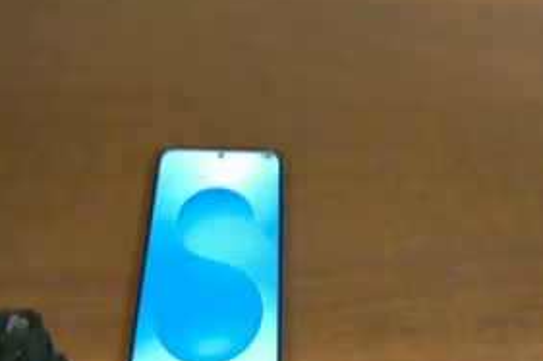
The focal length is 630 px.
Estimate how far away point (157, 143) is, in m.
0.394
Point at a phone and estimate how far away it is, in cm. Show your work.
Position in the image: (205, 348)
Edge pixels: (139, 287), (278, 291)
Span in pixels = sqrt((278 - 139)^2 + (291 - 287)^2) = 139 px
Actual span: about 7.4 cm
Depth = focal length * actual span / span in pixels = 630 * 7.4 / 139 = 33.5 cm
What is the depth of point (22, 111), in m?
0.393
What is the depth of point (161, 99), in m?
0.415
